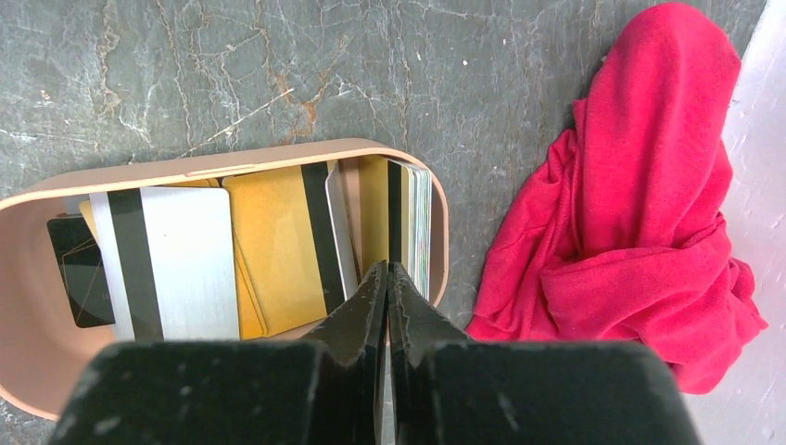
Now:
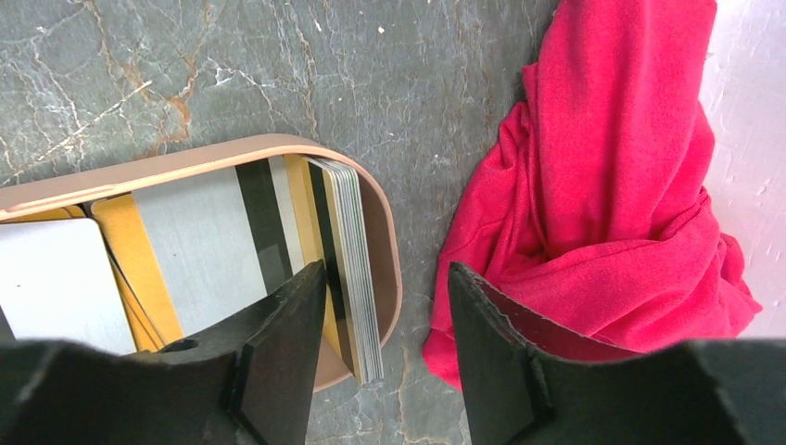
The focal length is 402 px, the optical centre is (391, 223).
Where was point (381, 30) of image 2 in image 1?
[465, 62]
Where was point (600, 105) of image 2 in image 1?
[637, 136]
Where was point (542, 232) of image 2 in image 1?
[578, 239]
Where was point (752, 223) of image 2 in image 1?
[765, 253]
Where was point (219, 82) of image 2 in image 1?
[340, 93]
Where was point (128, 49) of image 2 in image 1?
[282, 64]
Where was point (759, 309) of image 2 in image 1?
[765, 326]
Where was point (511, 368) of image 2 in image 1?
on the gripper
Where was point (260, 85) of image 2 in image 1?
[370, 98]
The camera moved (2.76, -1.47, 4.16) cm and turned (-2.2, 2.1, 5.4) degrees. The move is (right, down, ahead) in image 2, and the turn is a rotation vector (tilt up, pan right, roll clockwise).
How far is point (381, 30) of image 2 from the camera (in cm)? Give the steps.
Match in image 1: (465, 62)
Lens distortion: small
With the camera's turn undone = (465, 62) rotated by (2.2, -2.1, -5.4) degrees = (435, 39)
Parallax in x = 435 − 381 = 54 px
Pixels from centre = 435 − 391 = 44 px
Depth = (focal length × move right − pixels from centre × move ahead) / parallax = (402 × 2.76 − 44 × 4.16) / 54 = (1109.52 − 183.04) / 54 = 926.48 / 54 = 17.2 cm
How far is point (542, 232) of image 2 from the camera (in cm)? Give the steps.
Match in image 1: (578, 239)
Lens distortion: small
With the camera's turn undone = (578, 239) rotated by (2.2, -2.1, -5.4) degrees = (560, 207)
Parallax in y = 207 − 232 = -25 px
Pixels from centre = 207 − 223 = -16 px
Depth = (focal length × move down − pixels from centre × move ahead) / parallax = (402 × (-1.47) − (-16) × 4.16) / (-25) = (-590.94 − (-66.56)) / (-25) = -524.38 / (-25) = 21.0 cm
